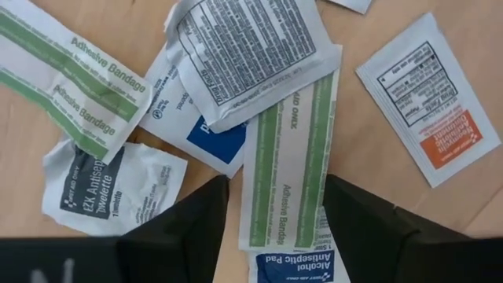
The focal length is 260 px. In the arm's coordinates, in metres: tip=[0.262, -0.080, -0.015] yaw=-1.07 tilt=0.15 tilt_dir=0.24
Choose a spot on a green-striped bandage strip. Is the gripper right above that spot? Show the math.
Green-striped bandage strip: at (291, 161)
Going straight down, the gripper lands at: (277, 188)
Gap right in the picture ≈ 0.005 m
Gap up in the picture ≈ 0.013 m
Picture right, in the arm's axes = (cos(yaw), sin(yaw)) = (cos(-1.07), sin(-1.07)) = (0.480, -0.877)
Picture up, in the arm's axes = (-sin(yaw), cos(yaw)) = (0.877, 0.480)
Move = gap right * picture right + gap up * picture up = 0.005 * (0.480, -0.877) + 0.013 * (0.877, 0.480) = (0.014, 0.002) m
Goal = tip + move = (0.262, -0.080) + (0.014, 0.002) = (0.276, -0.078) m
Distance to move = sqrt(0.014^2 + 0.002^2) = 0.014 m
Lined up (within 0.02 m)? 0.014 < 0.02, so yes
